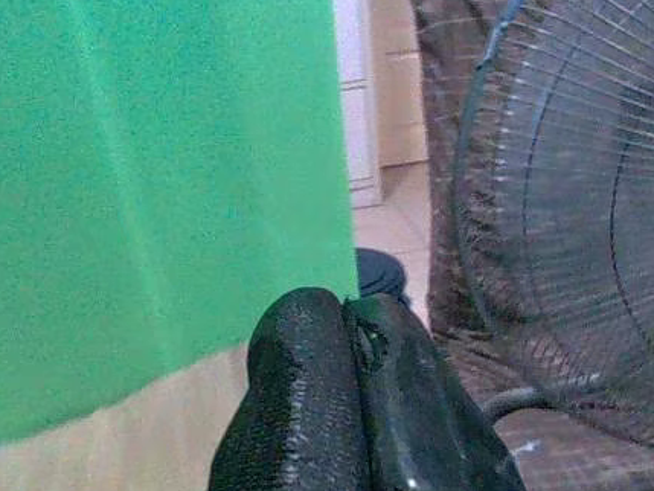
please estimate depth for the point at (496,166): The camera is separated from the point at (496,166) by 0.427m.
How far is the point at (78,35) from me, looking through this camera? The distance from the camera to the point at (78,35) is 0.224m.
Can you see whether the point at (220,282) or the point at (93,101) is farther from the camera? Between the point at (93,101) and the point at (220,282), the one that lies farther from the camera is the point at (220,282).
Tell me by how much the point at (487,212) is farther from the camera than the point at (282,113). Along the viewing axis, the point at (487,212) lies beyond the point at (282,113) by 0.194m.
